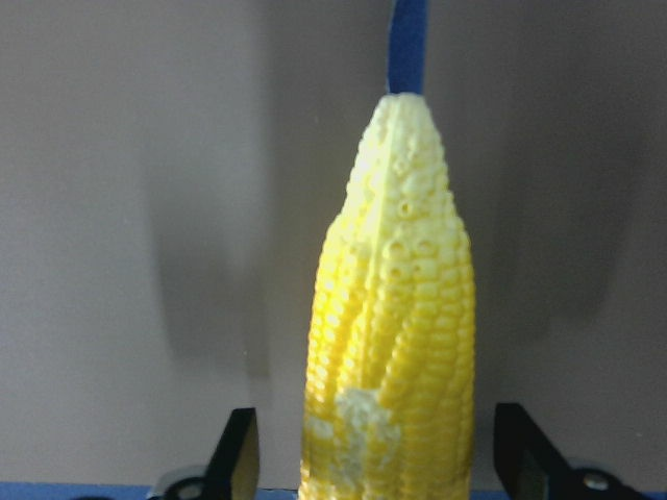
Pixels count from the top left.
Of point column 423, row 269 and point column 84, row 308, point column 84, row 308 is lower.
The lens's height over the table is 14.4 cm.
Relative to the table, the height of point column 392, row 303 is 4.2 cm.
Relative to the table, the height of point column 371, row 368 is 4.3 cm.
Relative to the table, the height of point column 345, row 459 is 4.4 cm.
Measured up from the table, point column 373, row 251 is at 3.7 cm.
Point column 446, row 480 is 4.4 cm above the table.
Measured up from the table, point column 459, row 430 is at 4.0 cm.
